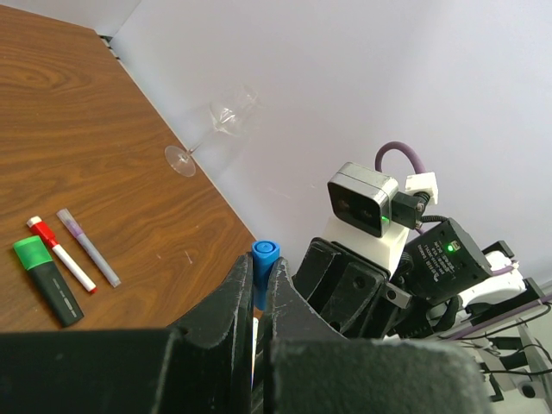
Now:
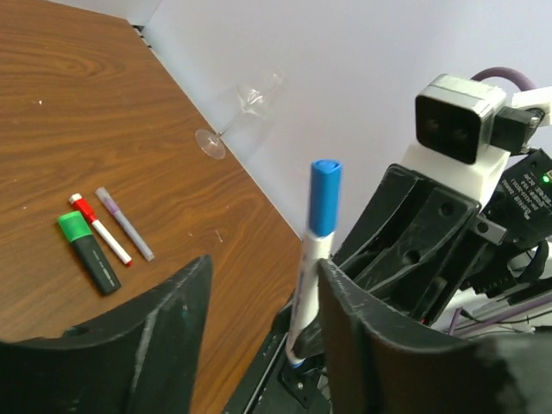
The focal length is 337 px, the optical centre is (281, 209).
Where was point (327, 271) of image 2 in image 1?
on the gripper
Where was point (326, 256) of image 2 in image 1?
moved
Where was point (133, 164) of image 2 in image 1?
[98, 183]
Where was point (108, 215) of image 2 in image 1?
[70, 238]
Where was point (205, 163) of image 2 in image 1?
[175, 181]
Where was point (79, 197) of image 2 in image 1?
[39, 219]
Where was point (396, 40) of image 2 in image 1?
[366, 67]
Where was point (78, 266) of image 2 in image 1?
[36, 297]
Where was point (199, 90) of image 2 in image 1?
[169, 105]
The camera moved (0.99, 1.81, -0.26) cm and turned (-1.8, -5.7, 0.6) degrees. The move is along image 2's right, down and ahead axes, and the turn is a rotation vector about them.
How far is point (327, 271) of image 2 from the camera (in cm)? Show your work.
Match in image 1: it moves with the camera, so can't triangulate
Depth by eye ≈ 12.3 cm
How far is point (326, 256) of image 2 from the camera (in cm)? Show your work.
Match in image 1: it moved, so can't triangulate
Depth by eye ≈ 15.2 cm
